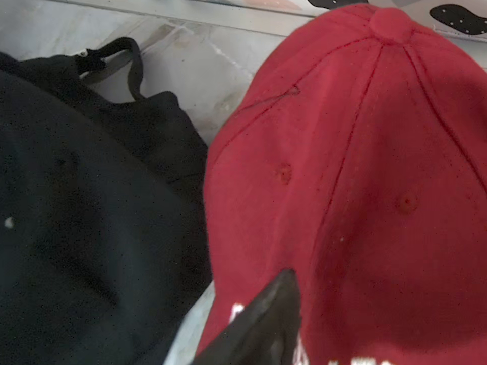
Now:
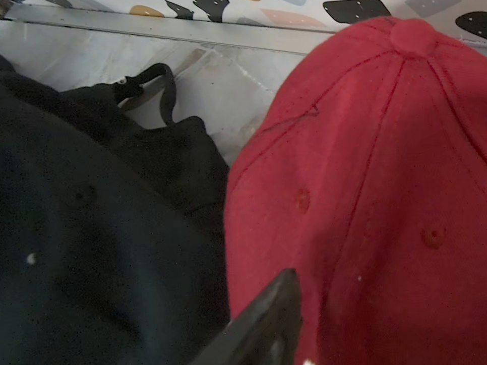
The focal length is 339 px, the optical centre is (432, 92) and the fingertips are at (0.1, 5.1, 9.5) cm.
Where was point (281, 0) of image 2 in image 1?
out of view
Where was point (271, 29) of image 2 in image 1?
[244, 9]
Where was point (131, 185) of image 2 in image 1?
[116, 153]
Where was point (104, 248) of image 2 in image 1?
[85, 214]
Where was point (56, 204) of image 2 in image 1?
[35, 171]
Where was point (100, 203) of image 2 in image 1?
[81, 172]
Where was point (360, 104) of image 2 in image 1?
[341, 85]
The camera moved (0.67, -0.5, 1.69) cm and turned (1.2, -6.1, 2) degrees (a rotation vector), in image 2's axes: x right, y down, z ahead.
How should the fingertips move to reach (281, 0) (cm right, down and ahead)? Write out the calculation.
Match in image 1: out of view, so can't triangulate
Depth ≈ 26.9 cm
Right of the camera ≈ -12.0 cm
Down from the camera ≈ -6.8 cm
From the fingertips = (right, down, depth) − fingertips = (-12.0, -6.8, 26.9) − (0.1, 5.1, 9.5) = (-12.1, -11.9, 17.4) cm
Between the fingers? no
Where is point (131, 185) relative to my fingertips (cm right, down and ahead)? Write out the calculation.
Match in image 1: (116, 153)
Lens distortion: small
Corrected for the turn = (116, 153) rotated by (-1.2, 6.1, -2) degrees = (179, 164)
Disparity in x = 179 − 131 = 48 px
Pixels from centre = 179 − 432 = -253 px
Depth = (focal length × move right − pixels from centre × move ahead) ÷ disparity = (339 × 0.67 − (-253) × 1.69) ÷ 48 = (227.13 − (-427.57)) ÷ 48 = 654.7 ÷ 48 = 13.6 cm
Right of the camera ≈ -12.1 cm
Down from the camera ≈ 3.5 cm
From the fingertips = (right, down, depth) − fingertips = (-12.1, 3.5, 13.6) − (0.1, 5.1, 9.5) = (-12.2, -1.6, 4.1) cm
Between the fingers? no
